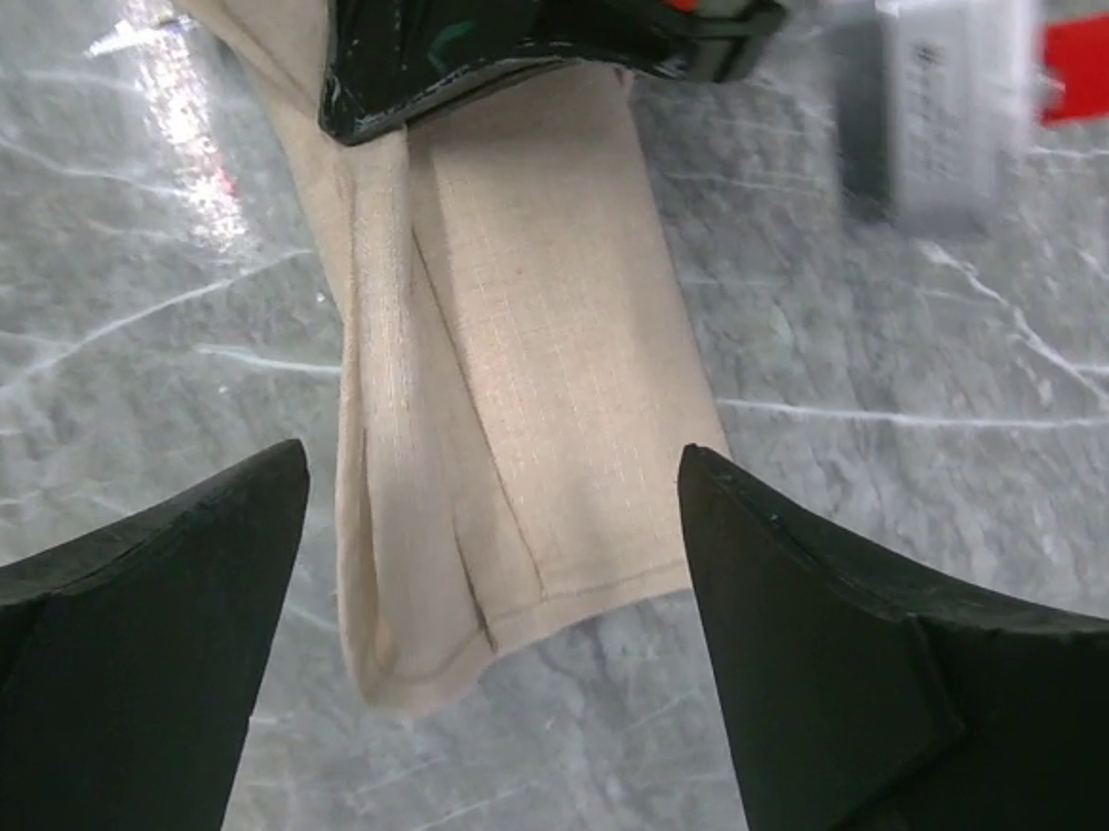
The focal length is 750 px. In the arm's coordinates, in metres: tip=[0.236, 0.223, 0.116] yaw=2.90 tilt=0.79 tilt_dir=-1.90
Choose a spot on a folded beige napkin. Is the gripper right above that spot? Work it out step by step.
Folded beige napkin: pixel (539, 337)
Going straight down, the gripper lands at: (475, 399)
Error right in the image ~ 0.021 m
Error up in the image ~ 0.021 m
Image right, in the arm's axes = (cos(yaw), sin(yaw)) = (cos(2.90), sin(2.90)) = (-0.971, 0.239)
Image up, in the arm's axes = (-sin(yaw), cos(yaw)) = (-0.239, -0.971)
Move = error right * image right + error up * image up = 0.021 * (-0.971, 0.239) + 0.021 * (-0.239, -0.971) = (-0.025, -0.015) m
Target = tip + move = (0.236, 0.223) + (-0.025, -0.015) = (0.211, 0.208) m
Distance to move = sqrt((-0.025)**2 + (-0.015)**2) = 0.029 m
Lined up (within 0.02 m)? 0.029 >= 0.02, so no
